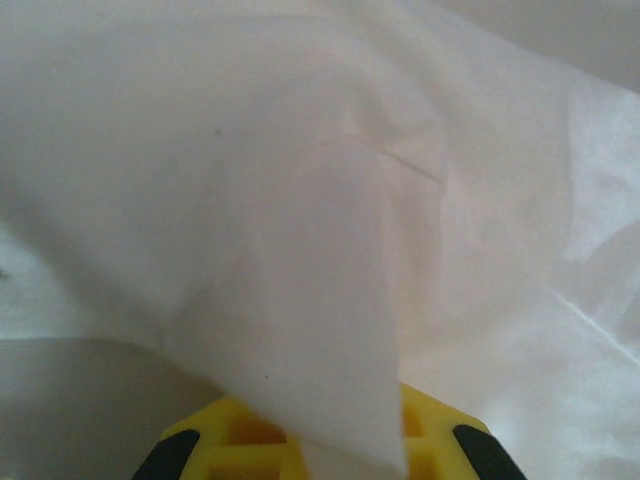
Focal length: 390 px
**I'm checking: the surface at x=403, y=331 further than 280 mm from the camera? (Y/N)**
N

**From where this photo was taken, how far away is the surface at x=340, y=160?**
105 mm

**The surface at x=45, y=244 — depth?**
79 mm

